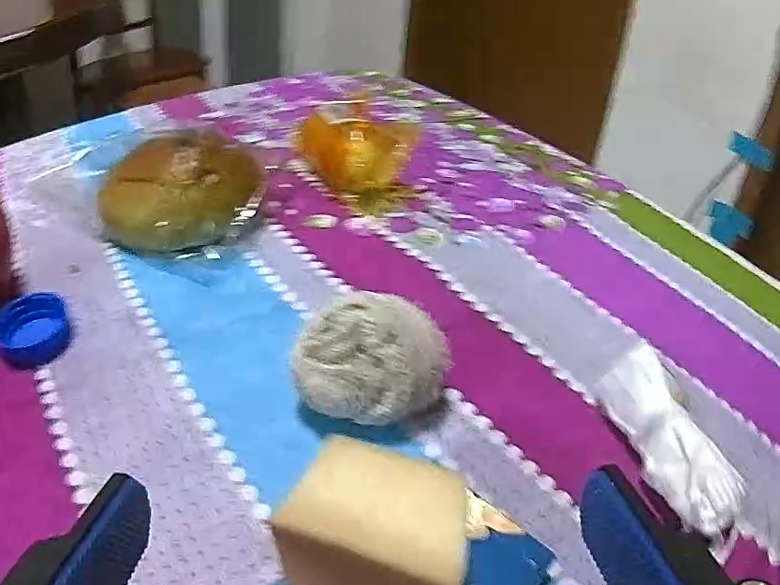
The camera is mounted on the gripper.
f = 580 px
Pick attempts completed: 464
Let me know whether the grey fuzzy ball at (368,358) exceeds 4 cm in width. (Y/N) Y.
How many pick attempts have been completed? 464 pick attempts have been completed.
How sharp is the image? The image is somewhat soft and blurry.
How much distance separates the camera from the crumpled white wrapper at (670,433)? 19.7 cm.
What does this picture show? A gripper reaches over a table with a colourful striped cloth, on which sit a tan block, a fuzzy greyish ball, a wrapped bun, an orange wrapper, a blue cap and a crumpled white item.
